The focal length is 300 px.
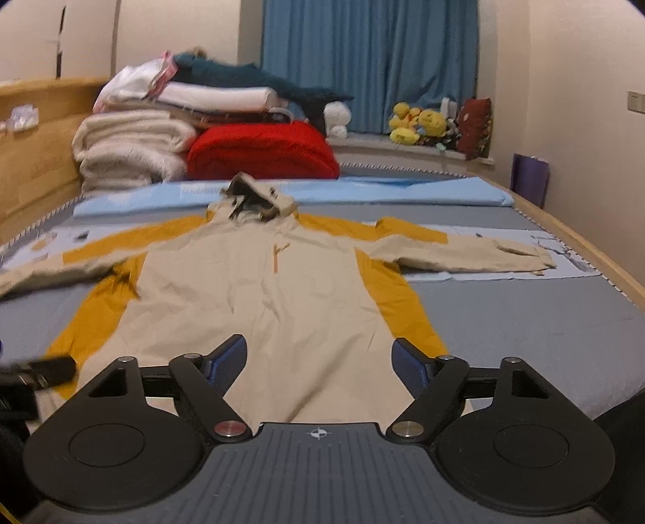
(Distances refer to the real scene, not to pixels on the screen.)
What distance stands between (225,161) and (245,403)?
36.93 inches

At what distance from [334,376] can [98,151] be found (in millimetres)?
1302

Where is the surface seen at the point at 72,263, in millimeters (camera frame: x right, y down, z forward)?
(-552, -13, 504)

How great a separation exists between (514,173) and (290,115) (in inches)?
46.82

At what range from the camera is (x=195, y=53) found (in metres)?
1.119

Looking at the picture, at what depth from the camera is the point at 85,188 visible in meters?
1.031

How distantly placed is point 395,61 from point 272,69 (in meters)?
0.913

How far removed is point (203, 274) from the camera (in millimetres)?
549

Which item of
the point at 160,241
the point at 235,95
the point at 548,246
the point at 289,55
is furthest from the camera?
the point at 289,55

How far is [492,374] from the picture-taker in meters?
0.077

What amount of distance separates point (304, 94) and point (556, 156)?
1319 mm

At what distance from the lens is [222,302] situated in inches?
18.73

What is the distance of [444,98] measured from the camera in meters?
1.760

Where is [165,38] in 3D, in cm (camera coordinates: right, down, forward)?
(-87.9, -129.8, 115.8)

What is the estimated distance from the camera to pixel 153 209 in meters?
0.927

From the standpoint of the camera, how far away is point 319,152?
1.056 metres

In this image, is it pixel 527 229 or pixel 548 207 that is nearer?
pixel 527 229

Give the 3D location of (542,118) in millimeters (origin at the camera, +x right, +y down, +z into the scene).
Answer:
(1236, -838, 1188)

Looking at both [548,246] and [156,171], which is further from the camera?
[156,171]

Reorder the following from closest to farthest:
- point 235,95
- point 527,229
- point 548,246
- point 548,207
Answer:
1. point 548,246
2. point 527,229
3. point 235,95
4. point 548,207

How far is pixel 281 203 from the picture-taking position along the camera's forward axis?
0.787m

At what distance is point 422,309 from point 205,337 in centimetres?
32.5

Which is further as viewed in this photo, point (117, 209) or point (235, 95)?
point (235, 95)
